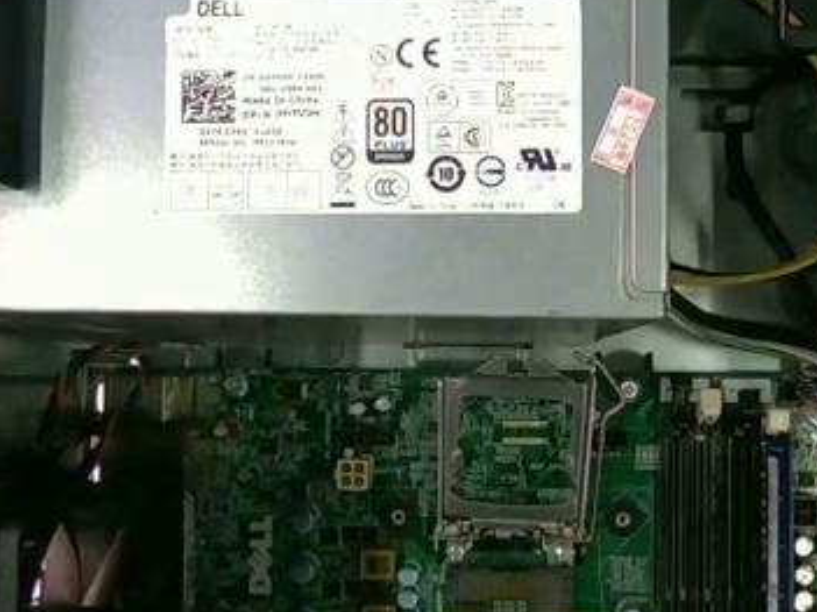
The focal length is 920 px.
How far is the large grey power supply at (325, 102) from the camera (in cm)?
17.2
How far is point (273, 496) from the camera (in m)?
0.310
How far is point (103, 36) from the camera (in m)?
0.172
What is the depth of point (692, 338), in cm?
31.8
